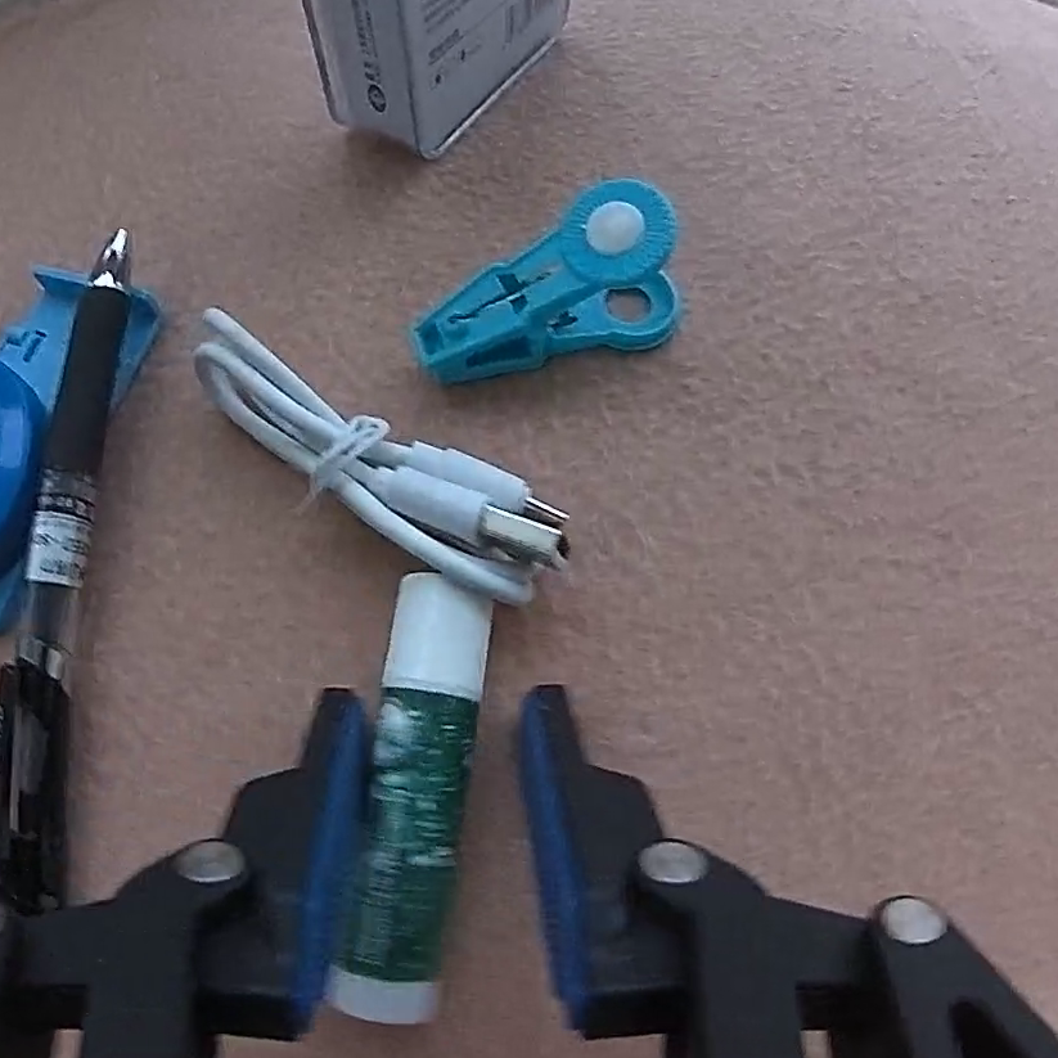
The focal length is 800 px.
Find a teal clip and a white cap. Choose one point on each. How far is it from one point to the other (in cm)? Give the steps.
Teal clip: pixel (532, 307), depth ≈ 13.2 cm
White cap: pixel (439, 638), depth ≈ 12.0 cm
Gap across the image ≈ 5.6 cm
Depth gap = 13.2 − 12.0 = 1.2 cm
Total distance = √(gap across the image² + depth gap²) = √(5.6² + 1.2²) = 5.7 cm
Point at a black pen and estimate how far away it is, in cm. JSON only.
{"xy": [32, 696], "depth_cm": 12.1}
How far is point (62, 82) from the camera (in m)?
0.197
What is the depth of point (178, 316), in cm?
16.0
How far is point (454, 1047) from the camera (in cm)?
10.9
